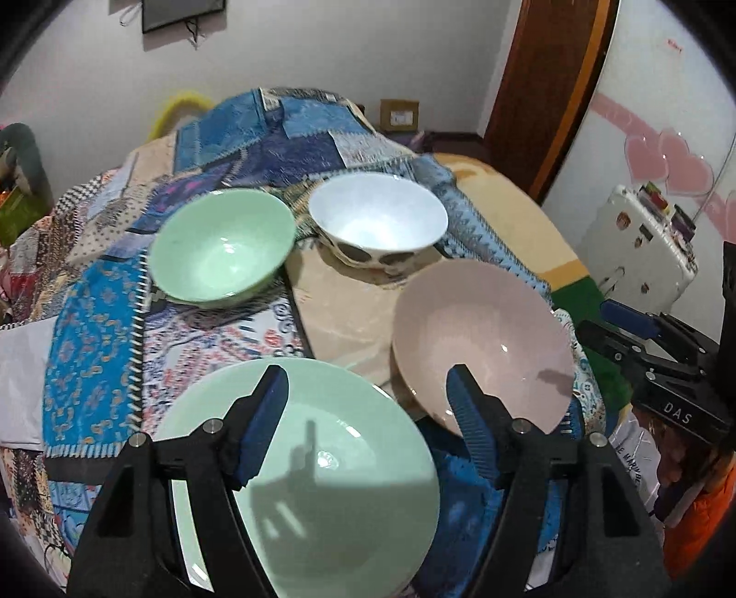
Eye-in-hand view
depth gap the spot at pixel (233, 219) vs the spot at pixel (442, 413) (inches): 4.5
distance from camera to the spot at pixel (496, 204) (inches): 13.4
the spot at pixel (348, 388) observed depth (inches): 7.1
